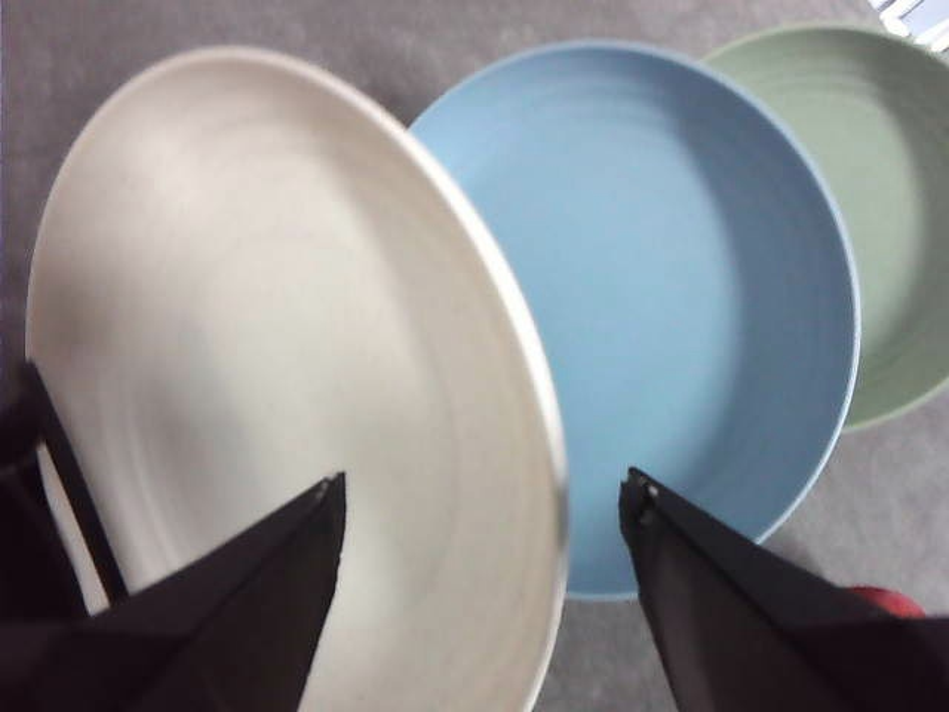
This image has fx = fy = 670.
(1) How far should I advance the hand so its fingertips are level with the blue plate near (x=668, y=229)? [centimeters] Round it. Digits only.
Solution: 13
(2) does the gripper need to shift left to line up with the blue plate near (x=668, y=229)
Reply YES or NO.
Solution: NO
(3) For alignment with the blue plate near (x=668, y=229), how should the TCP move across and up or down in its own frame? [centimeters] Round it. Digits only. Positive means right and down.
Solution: [7, -3]
